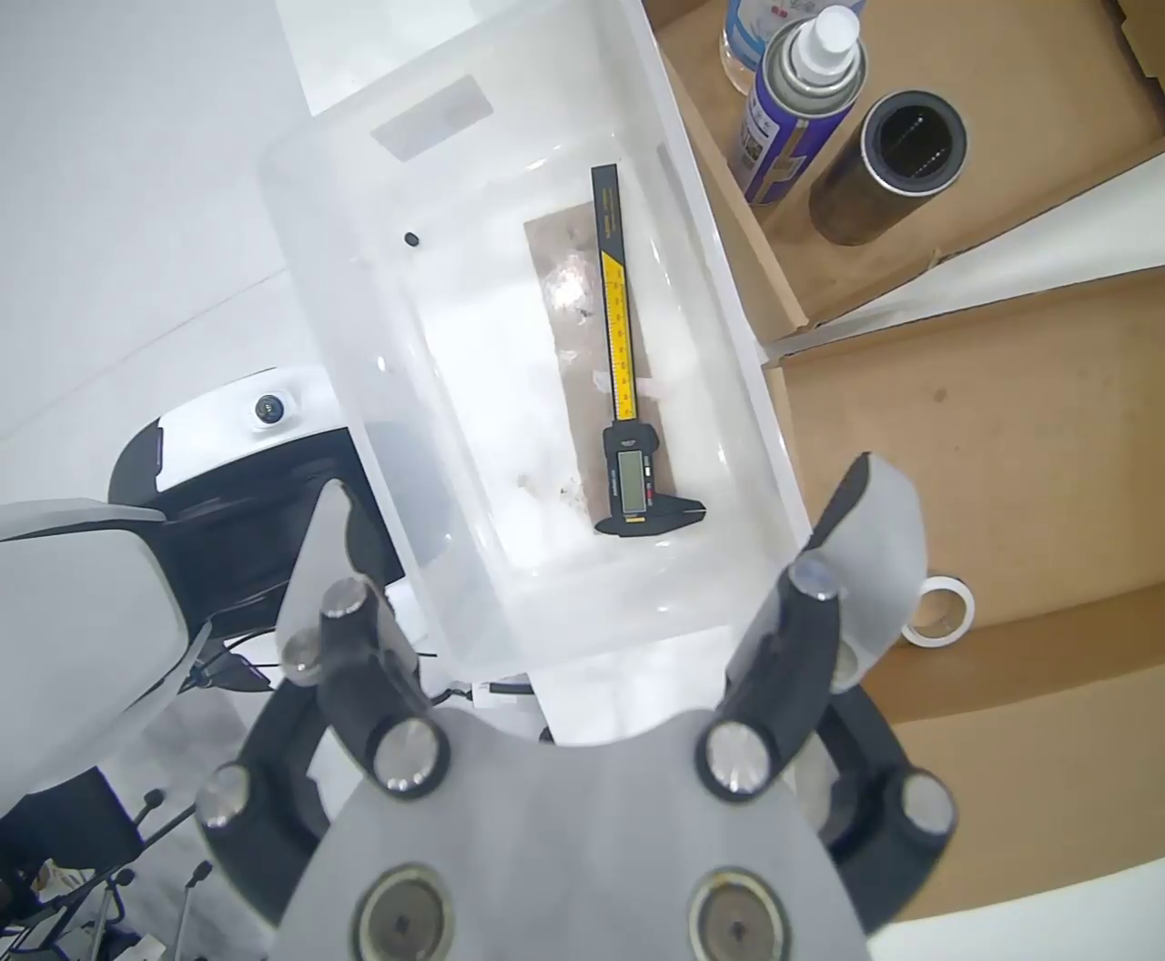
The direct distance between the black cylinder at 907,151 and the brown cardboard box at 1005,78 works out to 12.0 cm.
